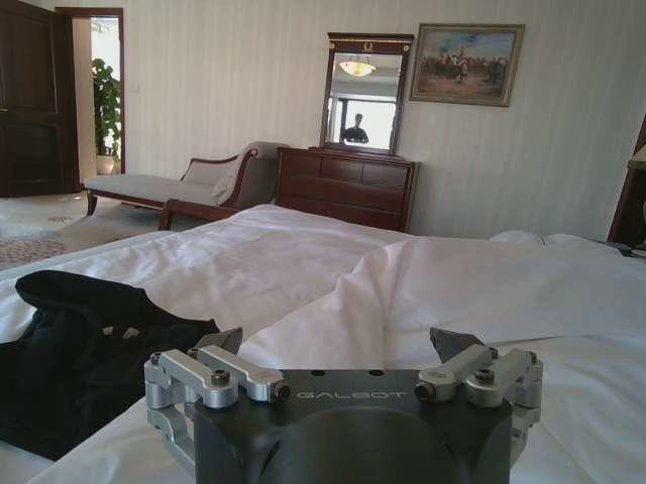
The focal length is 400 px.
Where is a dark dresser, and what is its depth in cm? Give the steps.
Location: (364, 189)
Edges: (279, 175), (412, 196)
Size in pixels = √((412 − 279)² + (196 − 175)²) = 135 px
Real size ≈ 114.4 cm
Distance = focal length × real size / size in pixels = 400 × 114.4 / 135 = 339.0 cm
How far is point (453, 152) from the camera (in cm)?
336.9
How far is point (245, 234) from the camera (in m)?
1.34
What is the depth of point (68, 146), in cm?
466.0
